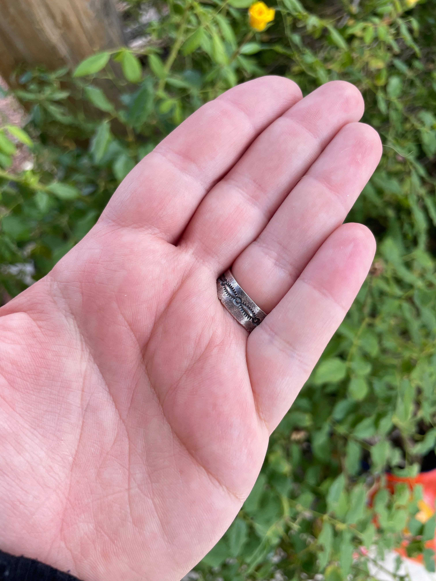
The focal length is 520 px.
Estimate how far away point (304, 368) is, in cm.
14.6
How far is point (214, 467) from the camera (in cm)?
14.1
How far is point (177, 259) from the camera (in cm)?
16.0
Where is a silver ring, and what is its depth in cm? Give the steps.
Location: (238, 302)
Endpoints: (220, 276), (257, 326)
Span in pixels = √((257 - 220)² + (326 - 276)²) = 62 px
Real span ≈ 1.9 cm
Depth = focal length × real span / span in pixels = 520 × 1.9 / 62 = 15.9 cm
